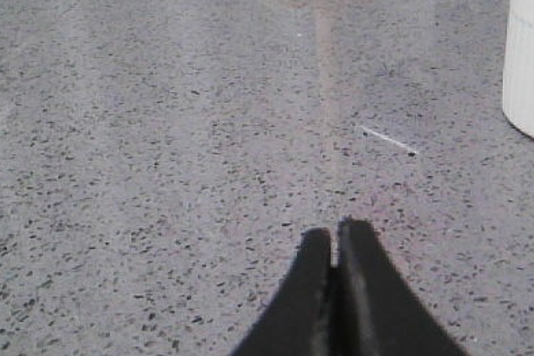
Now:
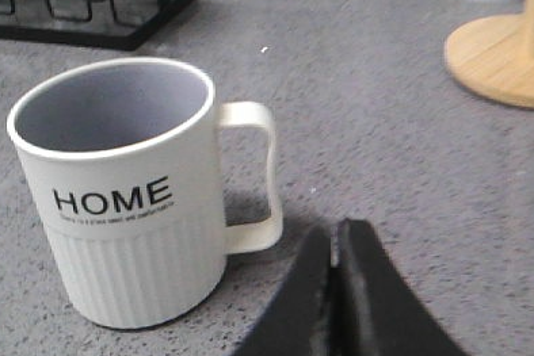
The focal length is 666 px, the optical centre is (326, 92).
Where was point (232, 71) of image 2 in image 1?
out of view
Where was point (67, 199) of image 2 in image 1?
out of view
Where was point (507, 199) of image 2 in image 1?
[299, 42]
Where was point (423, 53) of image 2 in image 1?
out of view
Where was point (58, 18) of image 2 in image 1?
out of view
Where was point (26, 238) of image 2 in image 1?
out of view
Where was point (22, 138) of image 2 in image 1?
out of view
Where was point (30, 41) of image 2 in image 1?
out of view
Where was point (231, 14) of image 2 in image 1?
out of view
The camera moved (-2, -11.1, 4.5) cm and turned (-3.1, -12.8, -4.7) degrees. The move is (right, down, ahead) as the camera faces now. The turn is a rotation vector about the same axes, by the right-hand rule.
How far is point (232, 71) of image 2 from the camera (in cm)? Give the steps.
Same point in image 1: out of view, so can't triangulate
Estimated depth ≈ 51.3 cm
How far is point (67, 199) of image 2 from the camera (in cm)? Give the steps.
Same point in image 1: out of view, so can't triangulate
Estimated depth ≈ 25.6 cm
